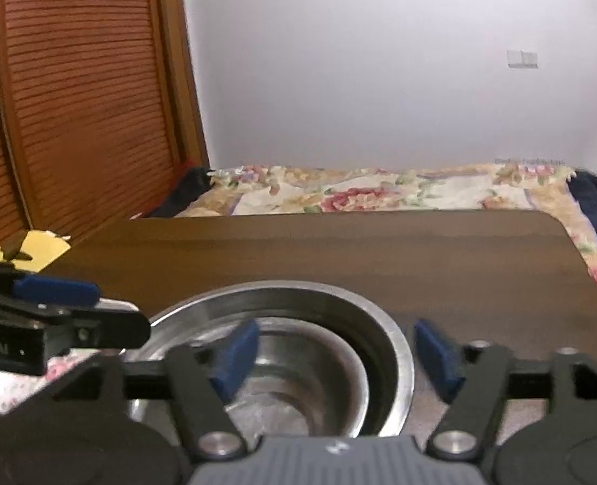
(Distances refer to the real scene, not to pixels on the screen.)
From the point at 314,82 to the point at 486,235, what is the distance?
2018 millimetres

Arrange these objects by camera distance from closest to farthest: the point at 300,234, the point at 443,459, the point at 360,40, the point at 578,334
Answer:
the point at 443,459, the point at 578,334, the point at 300,234, the point at 360,40

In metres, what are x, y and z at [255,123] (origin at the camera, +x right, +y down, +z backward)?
(-0.278, -0.744, -2.429)

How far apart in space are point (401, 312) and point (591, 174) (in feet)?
4.313

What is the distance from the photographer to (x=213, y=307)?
24.0 centimetres

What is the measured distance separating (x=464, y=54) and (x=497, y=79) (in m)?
0.224

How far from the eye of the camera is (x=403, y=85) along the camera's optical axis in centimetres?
203.1

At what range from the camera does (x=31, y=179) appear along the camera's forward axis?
0.906 meters

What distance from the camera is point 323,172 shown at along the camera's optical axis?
1.643 metres

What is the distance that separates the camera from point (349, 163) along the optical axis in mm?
2340

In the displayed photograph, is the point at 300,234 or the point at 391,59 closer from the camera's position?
the point at 300,234

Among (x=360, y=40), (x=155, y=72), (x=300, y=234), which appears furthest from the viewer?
(x=360, y=40)

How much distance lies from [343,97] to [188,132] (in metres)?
0.985

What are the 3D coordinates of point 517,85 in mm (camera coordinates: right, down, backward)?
(1168, -850, -1808)

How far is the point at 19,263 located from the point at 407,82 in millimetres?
1995

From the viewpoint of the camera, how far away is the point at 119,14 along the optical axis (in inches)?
44.57

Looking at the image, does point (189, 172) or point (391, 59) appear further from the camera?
point (391, 59)

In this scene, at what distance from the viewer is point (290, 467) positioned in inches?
2.01

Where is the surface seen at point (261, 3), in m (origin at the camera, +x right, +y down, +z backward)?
(-0.249, -1.409, -2.069)

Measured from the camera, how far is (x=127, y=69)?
122.5 centimetres

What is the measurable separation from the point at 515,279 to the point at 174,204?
4.168 feet

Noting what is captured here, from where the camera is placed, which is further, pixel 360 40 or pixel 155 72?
pixel 360 40

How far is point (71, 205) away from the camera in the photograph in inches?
41.74
